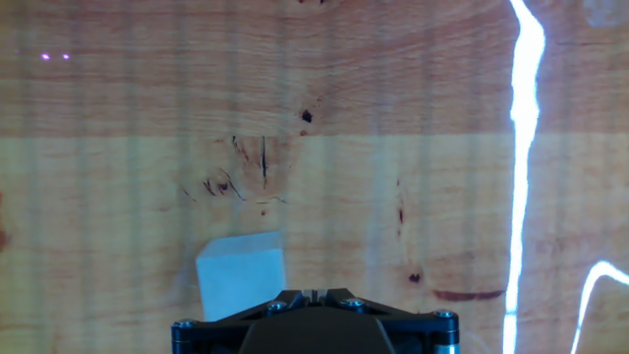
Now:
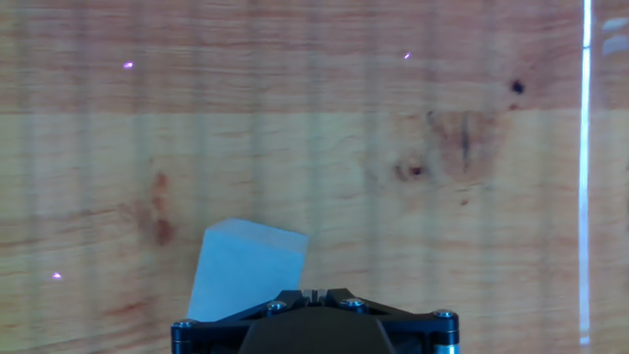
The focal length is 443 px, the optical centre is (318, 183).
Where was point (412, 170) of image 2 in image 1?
[219, 186]
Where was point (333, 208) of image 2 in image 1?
[151, 219]
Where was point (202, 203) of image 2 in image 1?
[35, 214]
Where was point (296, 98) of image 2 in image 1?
[116, 124]
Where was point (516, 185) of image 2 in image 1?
[307, 198]
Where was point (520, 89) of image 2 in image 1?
[309, 118]
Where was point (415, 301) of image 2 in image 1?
hidden
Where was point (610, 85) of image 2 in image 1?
[384, 115]
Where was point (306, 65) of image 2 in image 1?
[123, 95]
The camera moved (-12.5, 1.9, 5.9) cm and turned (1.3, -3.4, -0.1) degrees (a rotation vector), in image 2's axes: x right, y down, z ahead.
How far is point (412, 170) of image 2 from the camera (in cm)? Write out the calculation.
In image 1: (219, 186)
Lens distortion: small
Corrected for the turn = (219, 186) rotated by (-1.3, 3.4, 0.1) degrees = (246, 196)
Disparity in x = 246 - 412 = -166 px
Pixels from centre = 246 - 318 = -72 px
Depth = (focal length * move right - pixels from centre * move ahead) / disparity = (443 * (-12.5) - (-72) * 5.9) / (-166) = (-5537.5 - (-424.8)) / (-166) = -5112.7 / (-166) = 30.8 cm
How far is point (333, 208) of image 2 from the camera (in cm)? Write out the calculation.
In image 1: (151, 219)
Lens distortion: small
Corrected for the turn = (151, 219) rotated by (-1.3, 3.4, 0.1) degrees = (180, 228)
Disparity in x = 180 - 333 = -153 px
Pixels from centre = 180 - 318 = -138 px
Depth = (focal length * move right - pixels from centre * move ahead) / disparity = (443 * (-12.5) - (-138) * 5.9) / (-153) = (-5537.5 - (-814.2)) / (-153) = -4723.3 / (-153) = 30.9 cm
